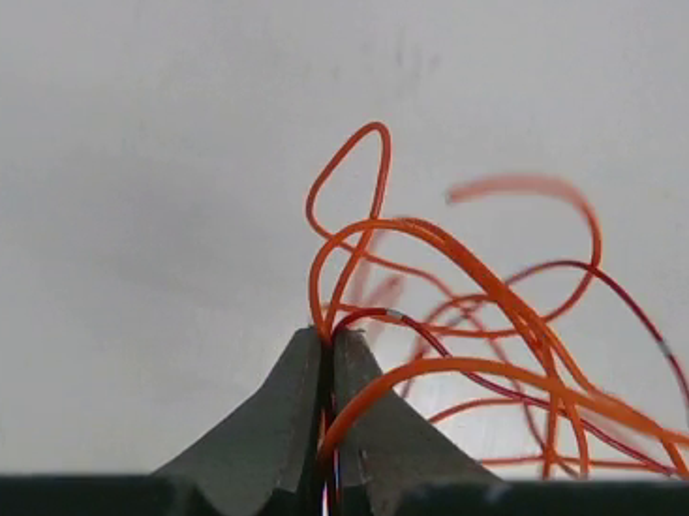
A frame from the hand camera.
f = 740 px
Between the point at <308, 348> and the point at <147, 426>, how much farther out is the latter? Use millimetres.
Answer: 256
Relative to the camera, is the point at <331, 344> nearer than the point at <350, 284>?
Answer: yes
If I'm looking through this camera, how far away is the point at <592, 379>? Use millimetres.
Answer: 413
From the point at <308, 348>, how far is the point at <147, 426>? Use millimetres.
Answer: 284
How far off is the point at <505, 327> from whoever took this picture? Use millimetres.
Answer: 412
What's the distance from my viewpoint to the point at <228, 51>? Use millimetres.
Answer: 402
Work out how far the point at <228, 51> is from the point at <592, 379>. Use millimetres.
Answer: 272
